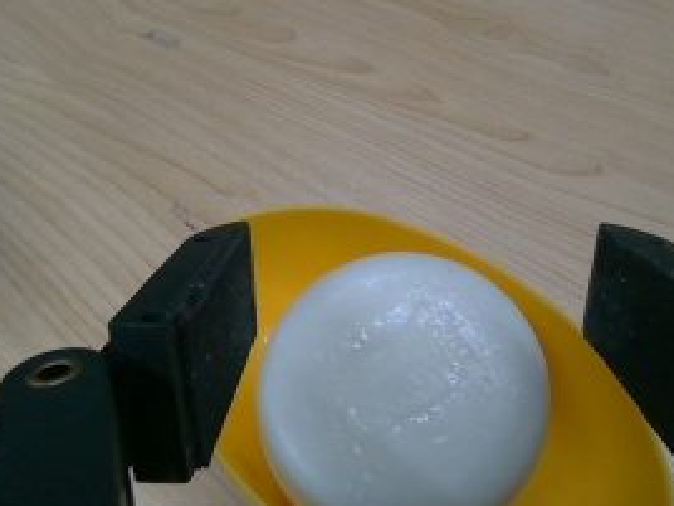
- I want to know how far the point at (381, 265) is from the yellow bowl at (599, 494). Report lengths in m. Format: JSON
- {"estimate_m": 0.069}
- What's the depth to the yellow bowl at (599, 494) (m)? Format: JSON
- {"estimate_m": 0.115}
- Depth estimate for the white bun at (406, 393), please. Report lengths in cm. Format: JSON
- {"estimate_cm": 11.3}
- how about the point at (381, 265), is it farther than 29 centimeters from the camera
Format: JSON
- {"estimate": false}
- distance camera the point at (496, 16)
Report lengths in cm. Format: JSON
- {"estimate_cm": 27.4}
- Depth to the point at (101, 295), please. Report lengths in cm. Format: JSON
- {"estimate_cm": 21.0}
